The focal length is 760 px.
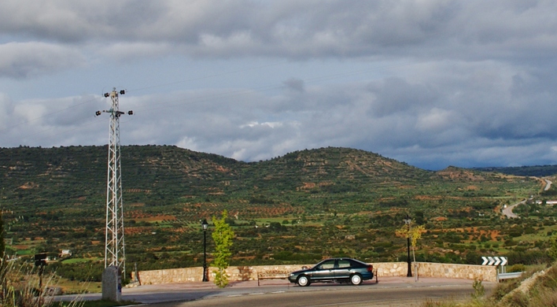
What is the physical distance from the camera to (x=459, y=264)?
1757 inches

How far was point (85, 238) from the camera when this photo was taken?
79878mm

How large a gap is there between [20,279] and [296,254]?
51.7 m

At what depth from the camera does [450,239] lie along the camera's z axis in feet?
231

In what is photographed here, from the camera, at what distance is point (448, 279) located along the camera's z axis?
42645 millimetres

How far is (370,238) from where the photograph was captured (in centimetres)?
7531

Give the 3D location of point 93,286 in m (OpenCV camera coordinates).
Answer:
(-10.37, 7.45, 45.52)

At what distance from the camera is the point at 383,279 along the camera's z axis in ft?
146

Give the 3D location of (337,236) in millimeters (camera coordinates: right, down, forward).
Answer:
(6202, 8463, 79479)

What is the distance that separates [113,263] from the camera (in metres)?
36.0

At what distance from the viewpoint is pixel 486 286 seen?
33.9 metres

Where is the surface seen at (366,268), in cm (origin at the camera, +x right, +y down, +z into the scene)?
(489, 623, 4228)

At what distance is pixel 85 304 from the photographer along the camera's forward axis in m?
30.2

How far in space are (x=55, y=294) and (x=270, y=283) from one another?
34193mm
